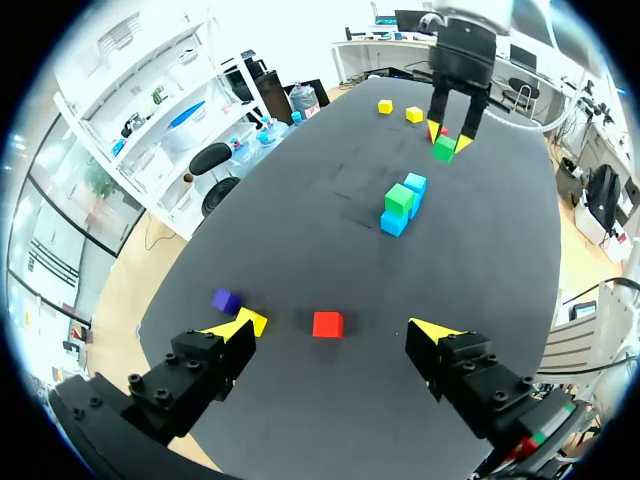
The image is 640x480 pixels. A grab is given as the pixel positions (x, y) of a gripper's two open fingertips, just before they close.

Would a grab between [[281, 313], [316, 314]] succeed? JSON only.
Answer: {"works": false, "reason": "finger_hits_object"}

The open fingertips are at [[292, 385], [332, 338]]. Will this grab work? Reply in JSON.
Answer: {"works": false, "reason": "finger_hits_object"}

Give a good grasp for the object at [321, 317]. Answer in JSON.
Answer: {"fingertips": [[311, 326], [351, 326]]}

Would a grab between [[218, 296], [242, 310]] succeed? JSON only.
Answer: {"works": true}

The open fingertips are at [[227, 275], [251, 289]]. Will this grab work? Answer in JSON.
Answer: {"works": false, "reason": "misses"}

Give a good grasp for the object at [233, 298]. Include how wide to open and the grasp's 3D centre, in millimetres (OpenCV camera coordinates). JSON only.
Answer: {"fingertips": [[220, 321], [239, 284]], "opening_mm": 69, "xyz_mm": [-160, 93, 299]}

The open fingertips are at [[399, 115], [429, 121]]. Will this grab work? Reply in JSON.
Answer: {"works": true}

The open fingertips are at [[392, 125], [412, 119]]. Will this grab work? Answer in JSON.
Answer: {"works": false, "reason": "finger_hits_object"}

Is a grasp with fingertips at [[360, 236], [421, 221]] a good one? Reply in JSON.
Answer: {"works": false, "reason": "slips"}

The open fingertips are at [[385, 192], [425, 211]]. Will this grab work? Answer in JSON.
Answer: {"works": true}

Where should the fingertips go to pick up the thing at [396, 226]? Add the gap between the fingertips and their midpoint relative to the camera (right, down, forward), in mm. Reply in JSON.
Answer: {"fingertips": [[385, 190], [427, 210]], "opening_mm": 73, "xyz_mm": [111, -65, 289]}

